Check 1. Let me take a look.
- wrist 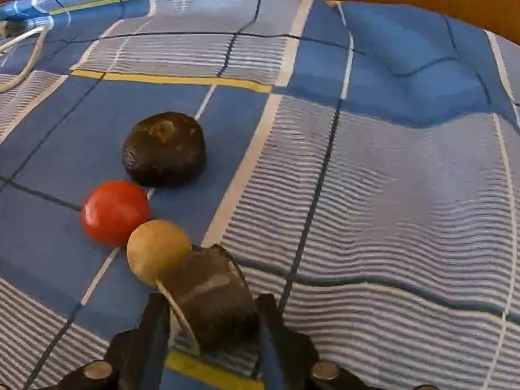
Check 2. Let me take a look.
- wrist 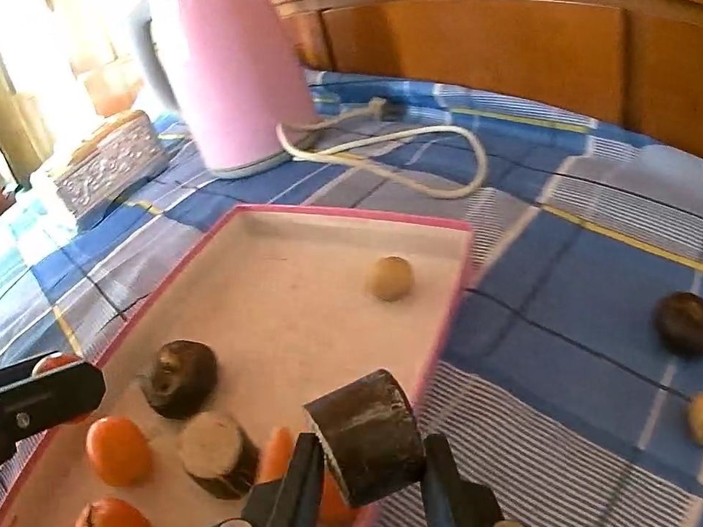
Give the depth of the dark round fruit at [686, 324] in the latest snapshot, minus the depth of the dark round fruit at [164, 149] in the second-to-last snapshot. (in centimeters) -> 4.3
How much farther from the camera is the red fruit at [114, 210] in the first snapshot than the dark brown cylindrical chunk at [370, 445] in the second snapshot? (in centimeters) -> 3.3
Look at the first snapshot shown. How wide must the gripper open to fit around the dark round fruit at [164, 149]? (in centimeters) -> 4.1
